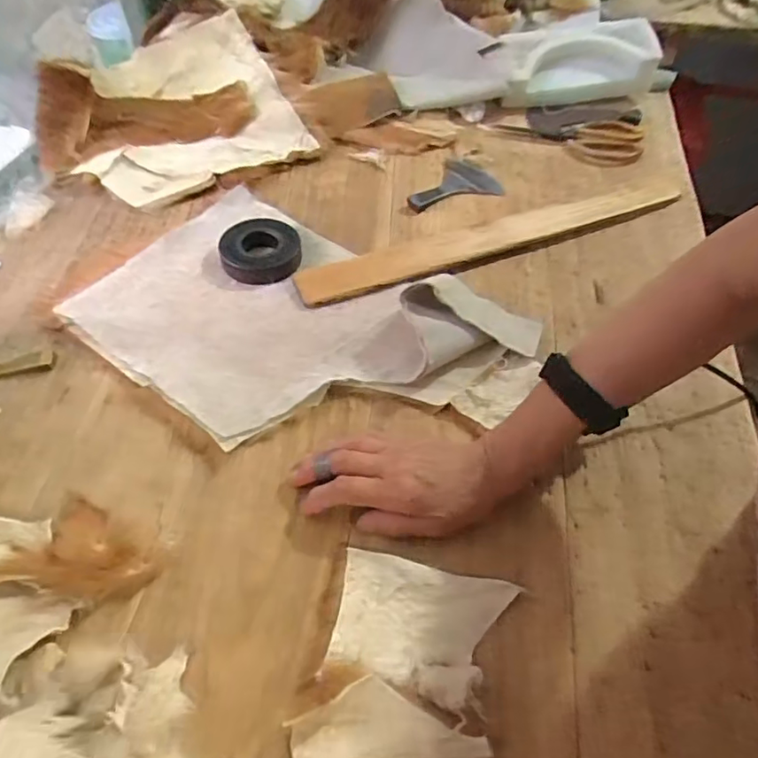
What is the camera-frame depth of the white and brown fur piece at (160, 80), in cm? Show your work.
Edge pixels: (34, 36), (318, 151)
Actual span parallel to the image plane ≈ 41.0 cm
Span in pixels = √((318 − 34)² + (151 − 36)²) = 306 px
Focal length ≈ 570 px
Depth = focal length × actual span ÷ span in pixels = 570 × 41.0 ÷ 306 = 76.4 cm
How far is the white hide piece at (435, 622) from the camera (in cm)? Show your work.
Edge pixels: (347, 551), (499, 615)
Actual span parallel to the image plane ≈ 11.2 cm
Span in pixels = √((499 − 347)² + (615 − 551)²) = 165 px
Depth = focal length × actual span ÷ span in pixels = 570 × 11.2 ÷ 165 = 38.7 cm
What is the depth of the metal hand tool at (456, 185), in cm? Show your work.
Edge pixels: (407, 205), (502, 185)
Actual span parallel to the image plane ≈ 12.9 cm
Span in pixels = √((502 − 407)² + (205 − 185)²) = 97 px
Depth = focal length × actual span ÷ span in pixels = 570 × 12.9 ÷ 97 = 75.8 cm
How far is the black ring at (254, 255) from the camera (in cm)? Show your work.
Edge pixels: (217, 251), (301, 251)
Actual span parallel to the image plane ≈ 9.3 cm
Span in pixels = 301 − 217 = 84 px
Depth = focal length × actual span ÷ span in pixels = 570 × 9.3 ÷ 84 = 63.1 cm
